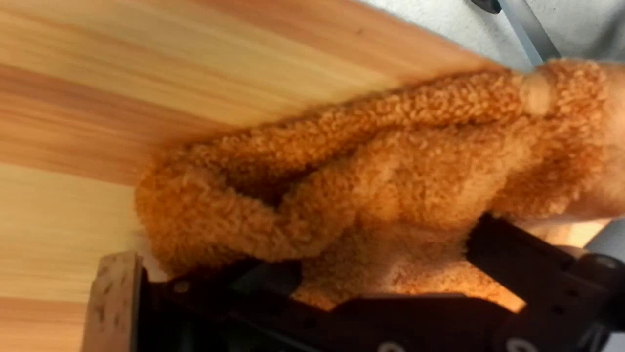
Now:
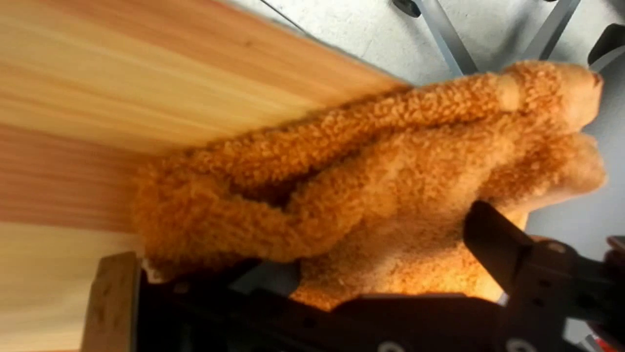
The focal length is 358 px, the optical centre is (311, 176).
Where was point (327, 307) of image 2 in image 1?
on the gripper
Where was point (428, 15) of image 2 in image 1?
[510, 10]
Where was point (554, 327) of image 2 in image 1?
on the gripper
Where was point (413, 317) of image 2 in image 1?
on the gripper
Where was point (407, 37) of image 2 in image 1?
[485, 35]
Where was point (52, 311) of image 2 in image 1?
hidden
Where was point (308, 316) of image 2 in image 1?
on the gripper
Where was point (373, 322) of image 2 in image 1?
on the gripper
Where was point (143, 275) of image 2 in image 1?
on the gripper
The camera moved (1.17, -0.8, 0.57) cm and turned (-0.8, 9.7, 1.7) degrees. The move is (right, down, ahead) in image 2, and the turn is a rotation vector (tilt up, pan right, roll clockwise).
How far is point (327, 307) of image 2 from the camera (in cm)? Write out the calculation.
Same point in image 1: it moves with the camera, so can't triangulate
Depth by eye ≈ 8.3 cm
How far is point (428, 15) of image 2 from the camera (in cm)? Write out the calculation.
Same point in image 1: (510, 10)
Lens distortion: small
Without the rotation = (510, 10) rotated by (0.8, -9.7, -1.7) degrees = (433, 12)
Shift in x = 433 - 428 = 5 px, too small to triangulate
Depth by eye ≈ 65.4 cm
